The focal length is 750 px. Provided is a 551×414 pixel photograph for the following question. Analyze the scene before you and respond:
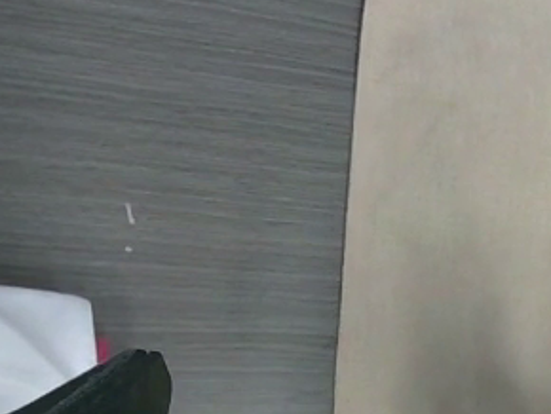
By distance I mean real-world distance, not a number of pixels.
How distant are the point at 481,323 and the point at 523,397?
2.01 inches

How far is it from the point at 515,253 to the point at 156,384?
12.75 inches

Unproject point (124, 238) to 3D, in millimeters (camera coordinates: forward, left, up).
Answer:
(384, 73, -16)

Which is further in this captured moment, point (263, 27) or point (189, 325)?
point (263, 27)

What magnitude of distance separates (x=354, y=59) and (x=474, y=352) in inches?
7.03

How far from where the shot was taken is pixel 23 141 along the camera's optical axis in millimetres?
384

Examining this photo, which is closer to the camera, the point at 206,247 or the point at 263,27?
the point at 206,247

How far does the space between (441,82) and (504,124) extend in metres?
0.045

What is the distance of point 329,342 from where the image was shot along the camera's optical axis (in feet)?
1.298

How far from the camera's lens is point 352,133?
0.417m

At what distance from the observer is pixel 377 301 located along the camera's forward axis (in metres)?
0.404

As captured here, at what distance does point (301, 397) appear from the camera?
388 millimetres

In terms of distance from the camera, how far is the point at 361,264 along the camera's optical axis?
406 mm

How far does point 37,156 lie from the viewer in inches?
15.10

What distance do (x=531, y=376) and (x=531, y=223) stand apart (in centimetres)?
9.1

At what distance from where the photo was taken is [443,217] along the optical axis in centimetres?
42.0

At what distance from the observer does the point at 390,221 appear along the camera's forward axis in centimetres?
41.3

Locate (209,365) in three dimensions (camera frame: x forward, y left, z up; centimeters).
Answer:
(38.2, 3.2, -8.0)

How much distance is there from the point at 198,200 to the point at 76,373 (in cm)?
11.2

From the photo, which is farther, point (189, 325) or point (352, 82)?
point (352, 82)

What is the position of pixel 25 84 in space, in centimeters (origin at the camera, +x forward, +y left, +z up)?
(38.8, 11.8, 5.8)
